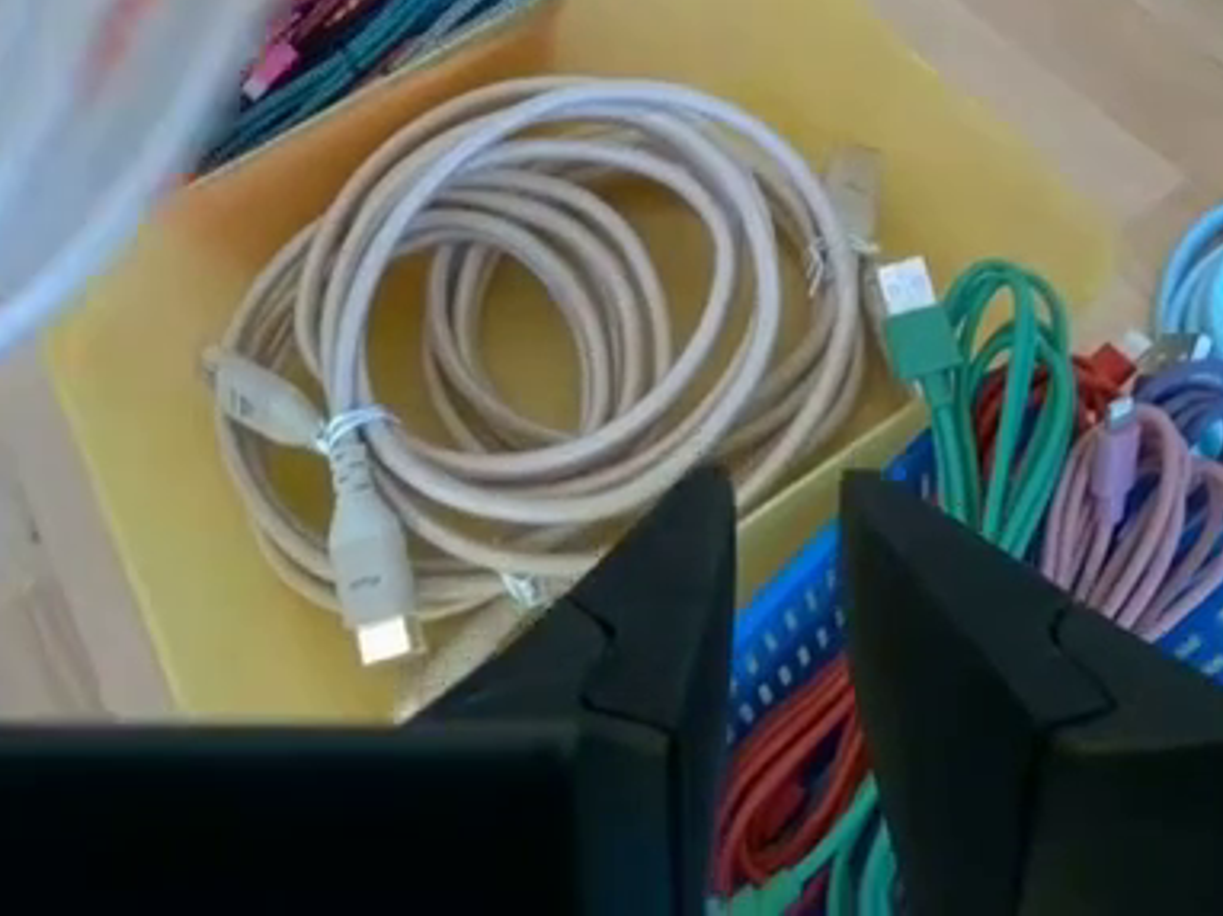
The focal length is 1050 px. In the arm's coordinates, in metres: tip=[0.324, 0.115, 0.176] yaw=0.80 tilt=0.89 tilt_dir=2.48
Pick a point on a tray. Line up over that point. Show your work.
Tray: pixel (161, 373)
Spot straight below the gripper: (828, 735)
Error right in the picture ≈ -0.204 m
Error up in the picture ≈ 0.115 m
Picture right, in the arm's axes = (cos(yaw), sin(yaw)) = (cos(0.80), sin(0.80)) = (0.697, 0.717)
Picture up, in the arm's axes = (-sin(yaw), cos(yaw)) = (-0.717, 0.697)
Move = error right × picture right + error up × picture up = -0.204 × (0.697, 0.717) + 0.115 × (-0.717, 0.697) = (-0.225, -0.066) m
Goal = tip + move = (0.324, 0.115) + (-0.225, -0.066) = (0.099, 0.049) m
Distance to move = √((-0.225)² + (-0.066)²) = 0.234 m
Lined up before the move (within 0.02 m)? 0.234 ≥ 0.02, so no
